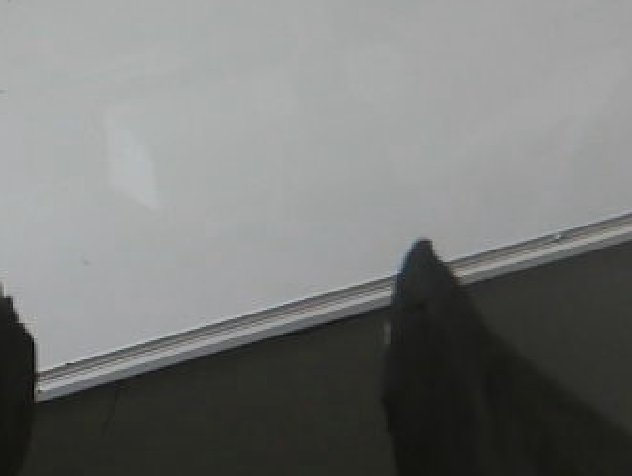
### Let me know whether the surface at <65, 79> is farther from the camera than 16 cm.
Yes.

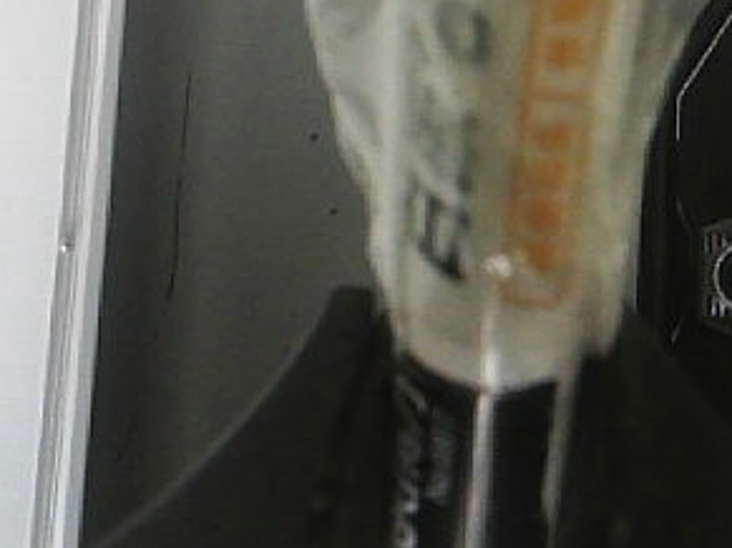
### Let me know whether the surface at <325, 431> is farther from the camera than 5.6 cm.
Yes.

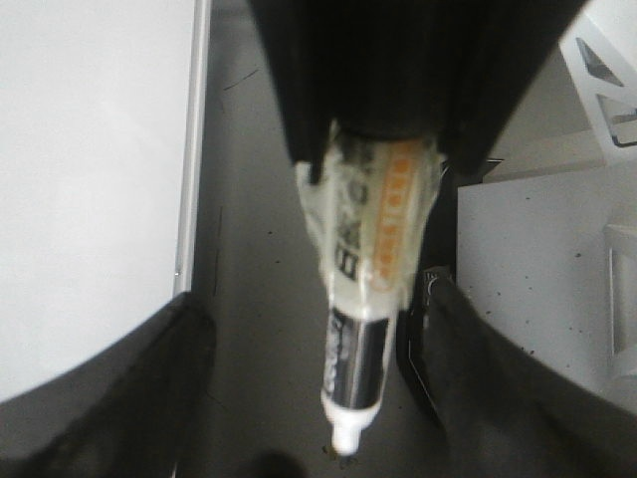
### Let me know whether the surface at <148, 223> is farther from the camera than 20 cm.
Yes.

